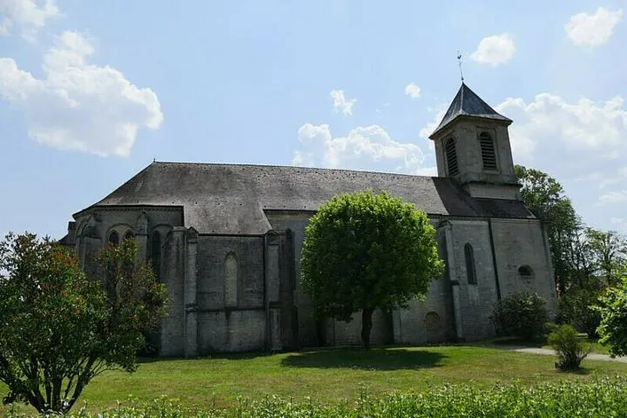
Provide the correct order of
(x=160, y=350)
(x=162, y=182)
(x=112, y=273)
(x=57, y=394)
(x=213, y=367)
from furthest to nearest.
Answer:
(x=162, y=182)
(x=160, y=350)
(x=213, y=367)
(x=112, y=273)
(x=57, y=394)

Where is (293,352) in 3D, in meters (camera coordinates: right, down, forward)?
(-1.05, 7.32, 24.59)

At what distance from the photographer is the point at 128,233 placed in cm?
2703

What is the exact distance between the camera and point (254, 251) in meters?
26.6

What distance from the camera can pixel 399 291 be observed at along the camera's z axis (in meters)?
22.8

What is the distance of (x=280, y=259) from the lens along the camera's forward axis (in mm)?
26375

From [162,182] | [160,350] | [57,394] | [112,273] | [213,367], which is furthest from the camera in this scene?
[162,182]

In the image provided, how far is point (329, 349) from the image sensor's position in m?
25.1

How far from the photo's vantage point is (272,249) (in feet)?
84.2

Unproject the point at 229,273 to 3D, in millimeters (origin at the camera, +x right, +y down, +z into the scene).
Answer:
(-4575, 3532, 26188)

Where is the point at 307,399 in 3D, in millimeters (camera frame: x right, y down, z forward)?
(-88, 2942, 7438)

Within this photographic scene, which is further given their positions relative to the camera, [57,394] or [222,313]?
[222,313]

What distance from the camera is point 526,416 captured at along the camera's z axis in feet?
21.6

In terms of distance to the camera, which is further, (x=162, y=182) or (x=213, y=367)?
(x=162, y=182)

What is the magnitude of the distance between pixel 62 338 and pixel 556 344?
52.6 feet

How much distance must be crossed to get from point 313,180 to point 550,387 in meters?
25.1

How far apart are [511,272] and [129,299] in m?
28.5

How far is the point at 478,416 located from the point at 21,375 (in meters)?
7.99

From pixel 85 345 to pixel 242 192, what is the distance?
21.0 meters

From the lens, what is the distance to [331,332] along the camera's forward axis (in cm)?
2750

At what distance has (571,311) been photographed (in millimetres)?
29625

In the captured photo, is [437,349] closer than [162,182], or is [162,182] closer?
[437,349]

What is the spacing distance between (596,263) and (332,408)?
44595 millimetres
